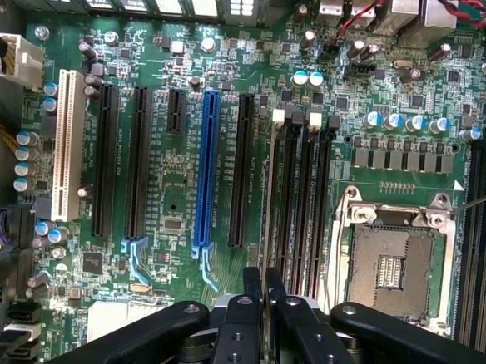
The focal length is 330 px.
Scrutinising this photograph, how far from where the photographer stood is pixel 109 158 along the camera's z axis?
0.634 feet

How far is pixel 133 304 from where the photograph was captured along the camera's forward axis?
197 millimetres

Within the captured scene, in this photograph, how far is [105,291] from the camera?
0.200 meters

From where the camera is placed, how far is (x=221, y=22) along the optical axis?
0.197 m

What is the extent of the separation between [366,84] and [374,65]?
0.044ft

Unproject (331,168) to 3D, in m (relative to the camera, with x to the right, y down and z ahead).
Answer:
(0.054, -0.008, 0.201)

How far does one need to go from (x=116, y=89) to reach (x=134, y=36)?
1.34 inches

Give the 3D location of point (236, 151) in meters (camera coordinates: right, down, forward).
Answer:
(-0.004, -0.018, 0.190)

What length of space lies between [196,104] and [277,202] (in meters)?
0.076

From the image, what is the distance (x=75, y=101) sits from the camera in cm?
18.4

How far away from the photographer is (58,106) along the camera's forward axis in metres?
0.180

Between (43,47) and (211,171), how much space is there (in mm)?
127

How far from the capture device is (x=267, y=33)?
198 millimetres

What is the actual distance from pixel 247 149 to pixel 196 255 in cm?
6.7

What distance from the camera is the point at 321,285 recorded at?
201mm

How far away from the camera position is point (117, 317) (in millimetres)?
191

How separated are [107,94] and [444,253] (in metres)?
0.224

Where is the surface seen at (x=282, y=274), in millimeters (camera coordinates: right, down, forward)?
(24, 56, 198)
